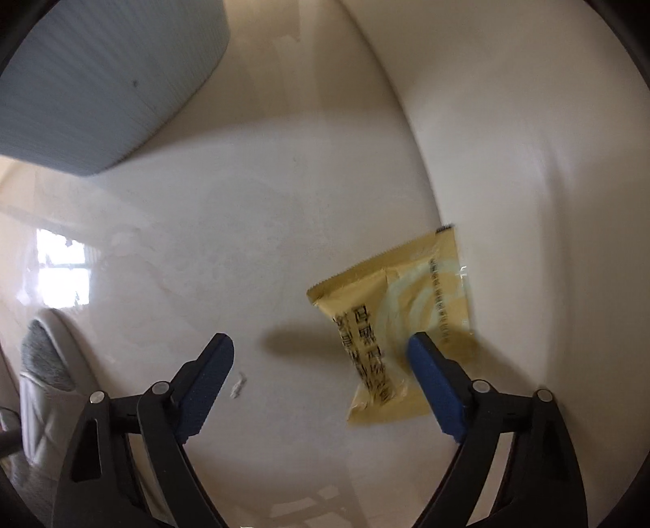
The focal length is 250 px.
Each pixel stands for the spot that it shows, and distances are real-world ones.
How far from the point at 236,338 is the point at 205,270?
1.60 inches

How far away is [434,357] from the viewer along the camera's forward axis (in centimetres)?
8.7

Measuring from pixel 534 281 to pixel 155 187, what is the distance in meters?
0.195

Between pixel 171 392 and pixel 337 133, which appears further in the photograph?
pixel 337 133

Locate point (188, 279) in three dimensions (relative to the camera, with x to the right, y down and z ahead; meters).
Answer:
(-0.073, 0.007, 0.127)

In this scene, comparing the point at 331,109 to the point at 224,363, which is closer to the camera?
the point at 224,363

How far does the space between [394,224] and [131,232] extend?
160 millimetres

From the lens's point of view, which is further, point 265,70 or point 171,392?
point 265,70

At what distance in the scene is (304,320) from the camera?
0.424ft

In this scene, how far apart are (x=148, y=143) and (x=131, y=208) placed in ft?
0.147

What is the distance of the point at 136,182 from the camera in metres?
0.123

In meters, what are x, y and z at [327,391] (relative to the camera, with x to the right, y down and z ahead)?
(0.005, 0.070, 0.130)

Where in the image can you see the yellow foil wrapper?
[397,321]

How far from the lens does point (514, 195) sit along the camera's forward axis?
0.067 m

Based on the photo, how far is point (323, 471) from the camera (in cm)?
13.0

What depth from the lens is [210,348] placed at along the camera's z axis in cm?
9.8

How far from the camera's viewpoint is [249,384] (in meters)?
0.128

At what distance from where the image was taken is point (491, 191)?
79 millimetres
